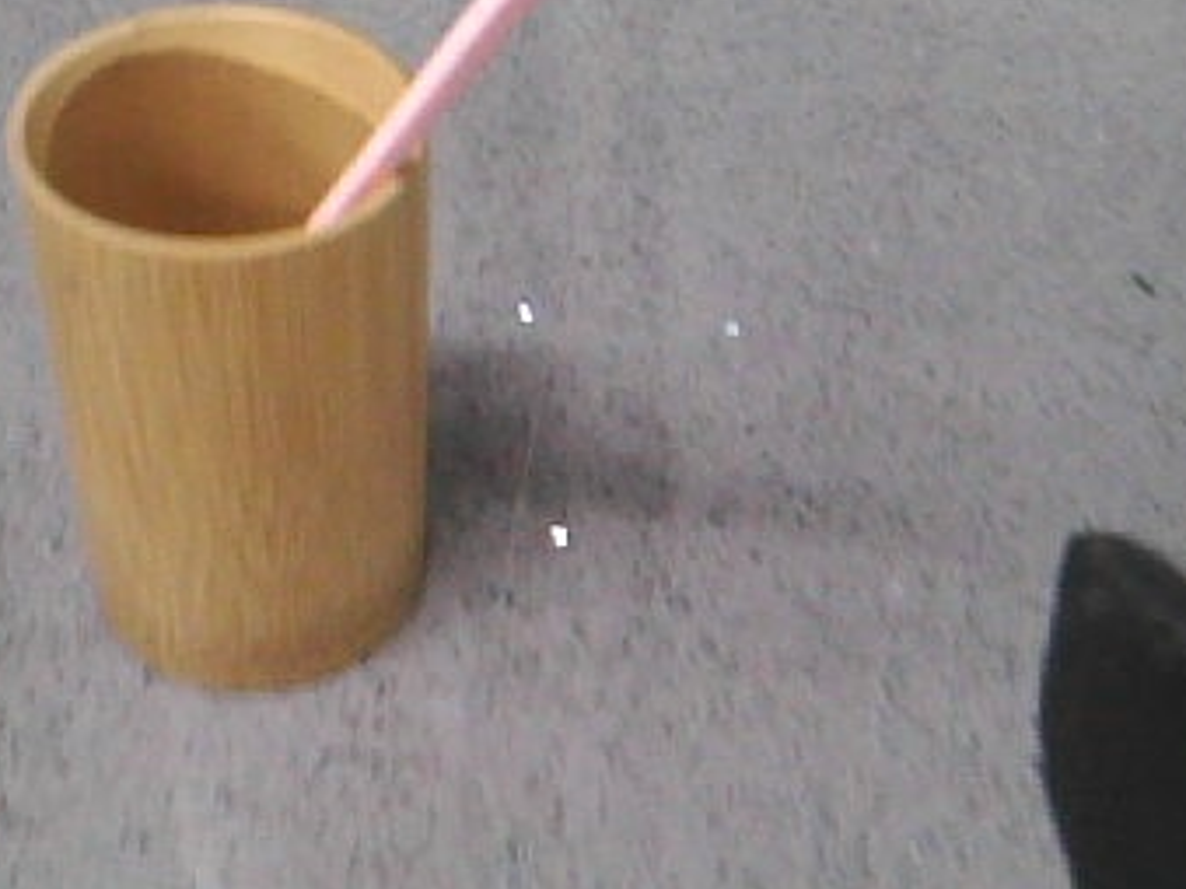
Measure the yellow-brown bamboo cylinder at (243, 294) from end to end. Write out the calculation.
Physical size: about 14.8 cm
Opposite edges: (188, 9), (317, 676)
Size in pixels = sqrt((317 - 188)^2 + (676 - 9)^2) = 679 px
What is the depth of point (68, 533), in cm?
41.6
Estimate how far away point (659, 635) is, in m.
0.400
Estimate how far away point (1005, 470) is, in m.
0.445
